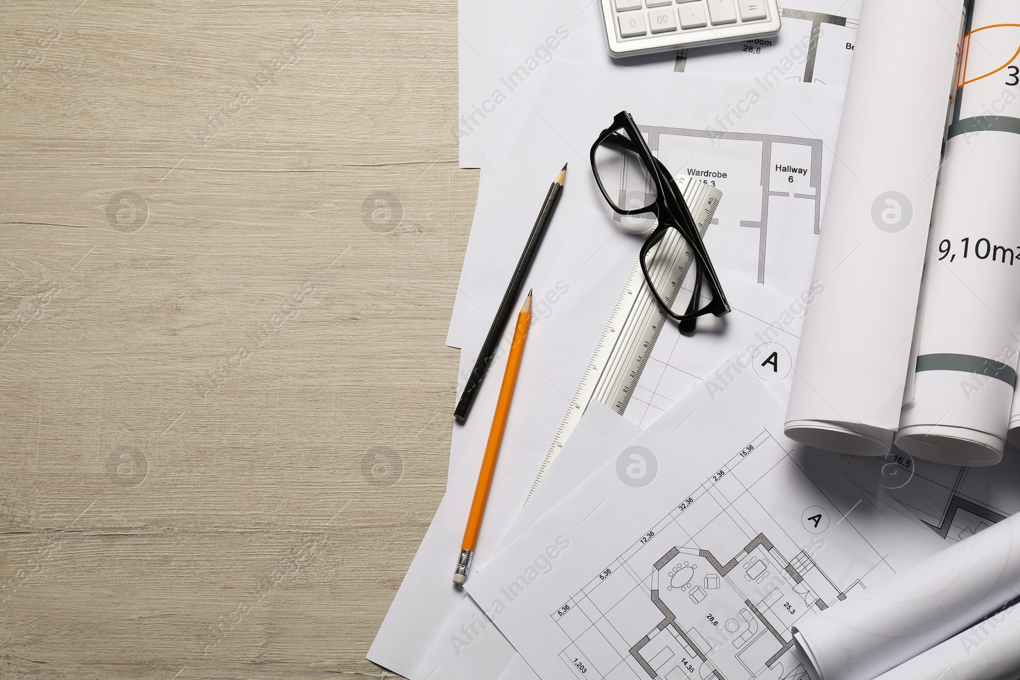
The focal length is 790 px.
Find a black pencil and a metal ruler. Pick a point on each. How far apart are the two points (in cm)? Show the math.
Black pencil: at (510, 297), depth ≈ 50.4 cm
Metal ruler: at (635, 323), depth ≈ 50.4 cm
Gap in the image plane ≈ 8.2 cm
Depth gap = 50.4 - 50.4 = 0.0 cm
Distance = √(gap in the image plane² + depth gap²) = √(8.2² + 0.0²) = 8.2 cm
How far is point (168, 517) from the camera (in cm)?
49.6
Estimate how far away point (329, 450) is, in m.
0.50
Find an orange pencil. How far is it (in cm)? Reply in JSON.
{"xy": [494, 441], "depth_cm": 49.3}
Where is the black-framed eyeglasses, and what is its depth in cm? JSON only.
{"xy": [671, 215], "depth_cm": 50.1}
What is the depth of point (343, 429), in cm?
50.1
